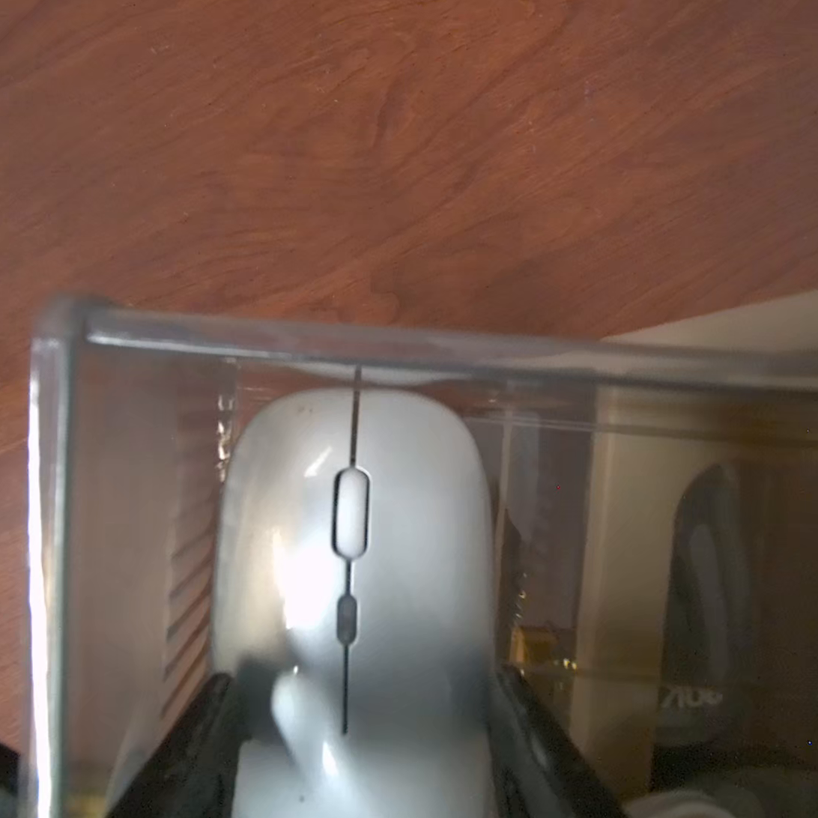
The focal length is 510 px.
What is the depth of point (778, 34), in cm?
27.7
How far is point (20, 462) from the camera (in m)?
0.267
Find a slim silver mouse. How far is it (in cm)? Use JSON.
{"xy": [320, 582], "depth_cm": 8.8}
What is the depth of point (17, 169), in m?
0.261
